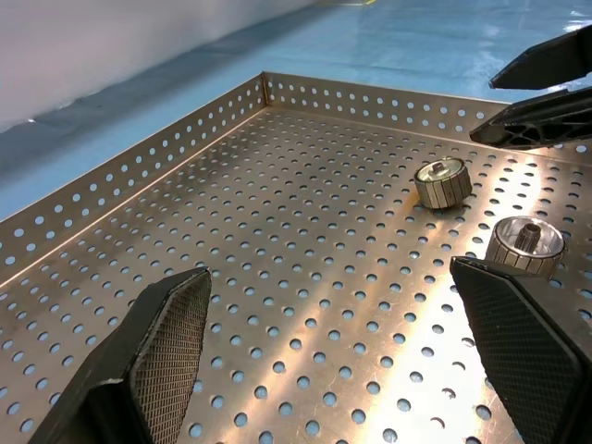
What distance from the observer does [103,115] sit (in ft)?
1.623

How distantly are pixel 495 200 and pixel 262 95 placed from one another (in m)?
0.282

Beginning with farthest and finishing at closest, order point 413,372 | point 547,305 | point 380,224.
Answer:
point 380,224 → point 413,372 → point 547,305

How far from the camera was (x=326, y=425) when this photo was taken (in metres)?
0.167

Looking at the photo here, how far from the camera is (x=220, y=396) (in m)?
0.182

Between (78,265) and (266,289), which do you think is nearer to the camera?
(266,289)

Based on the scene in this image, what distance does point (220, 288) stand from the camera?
0.774ft

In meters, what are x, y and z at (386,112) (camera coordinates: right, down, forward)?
(0.091, -0.113, 0.365)

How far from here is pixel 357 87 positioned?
1.216 ft

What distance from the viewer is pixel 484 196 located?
0.885 feet

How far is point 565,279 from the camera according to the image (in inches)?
8.26

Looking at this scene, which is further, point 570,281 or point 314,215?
point 314,215

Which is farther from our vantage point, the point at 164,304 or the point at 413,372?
the point at 413,372

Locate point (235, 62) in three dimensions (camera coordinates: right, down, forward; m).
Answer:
(-0.100, -0.272, 0.608)

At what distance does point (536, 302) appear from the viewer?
70 mm

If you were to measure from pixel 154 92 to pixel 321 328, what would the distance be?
47.5cm

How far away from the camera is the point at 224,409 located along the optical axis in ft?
0.579

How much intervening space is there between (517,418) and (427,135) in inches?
12.27

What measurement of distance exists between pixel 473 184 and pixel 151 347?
277mm

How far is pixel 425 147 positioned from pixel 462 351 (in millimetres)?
202

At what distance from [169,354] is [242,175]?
268 millimetres

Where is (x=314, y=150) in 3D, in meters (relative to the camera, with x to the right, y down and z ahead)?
(0.018, -0.072, 0.352)

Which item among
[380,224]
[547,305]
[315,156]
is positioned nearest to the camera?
[547,305]
